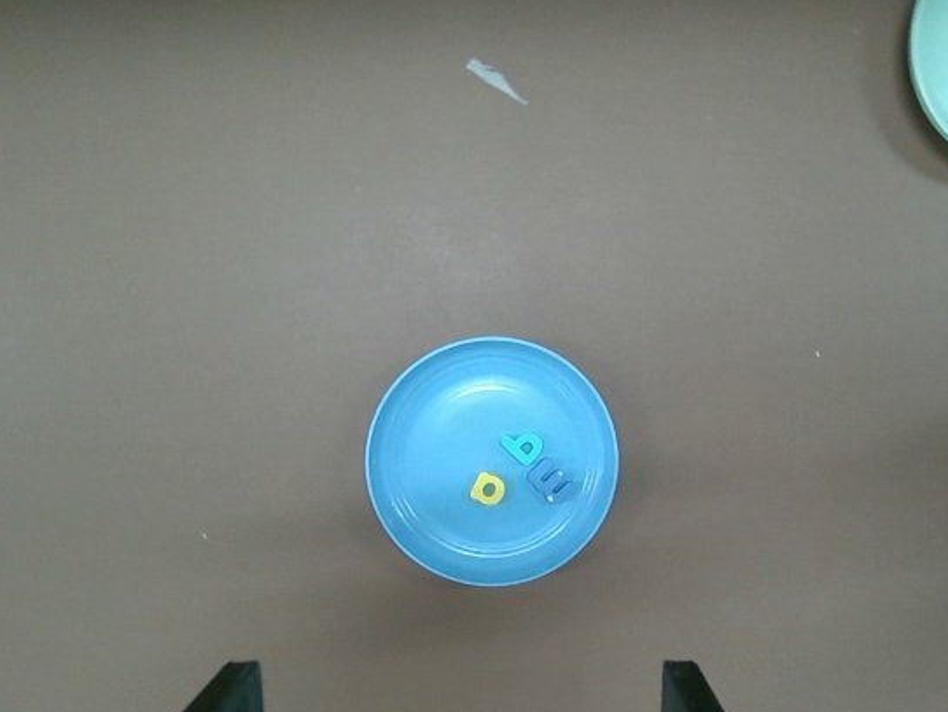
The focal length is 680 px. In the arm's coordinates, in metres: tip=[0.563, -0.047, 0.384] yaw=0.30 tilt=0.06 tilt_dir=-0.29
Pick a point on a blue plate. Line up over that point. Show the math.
Blue plate: pixel (492, 446)
Spot straight below the gripper: (470, 439)
Error right in the picture ≈ 0.018 m
Error up in the picture ≈ -0.007 m
Picture right, in the arm's axes = (cos(yaw), sin(yaw)) = (cos(0.30), sin(0.30)) = (0.955, 0.296)
Picture up, in the arm's axes = (-sin(yaw), cos(yaw)) = (-0.296, 0.955)
Move = error right × picture right + error up × picture up = 0.018 × (0.955, 0.296) + (-0.007) × (-0.296, 0.955) = (0.019, -0.001) m
Target = tip + move = (0.563, -0.047) + (0.019, -0.001) = (0.582, -0.048) m
Distance to move = √(0.019² + (-0.001)²) = 0.019 m
Lined up before the move (within 0.02 m)? 0.019 < 0.02, so yes
